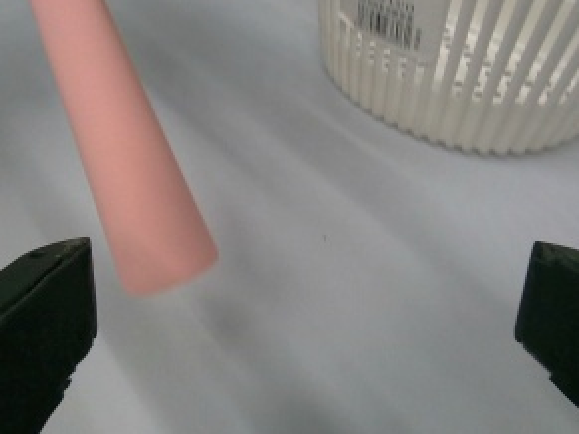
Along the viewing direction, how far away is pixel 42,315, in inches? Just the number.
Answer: 2.7
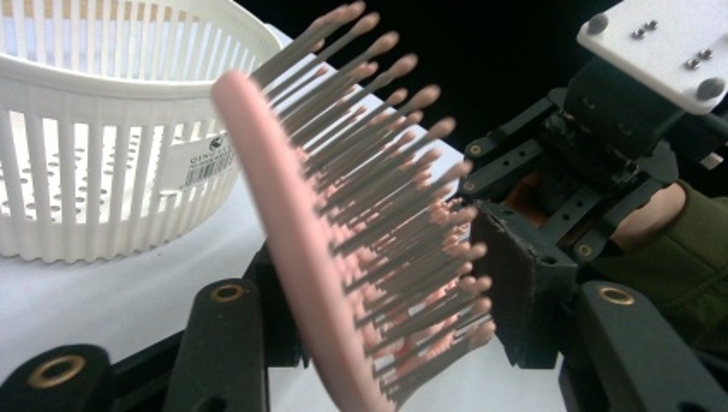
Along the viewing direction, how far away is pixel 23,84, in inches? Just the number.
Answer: 4.3
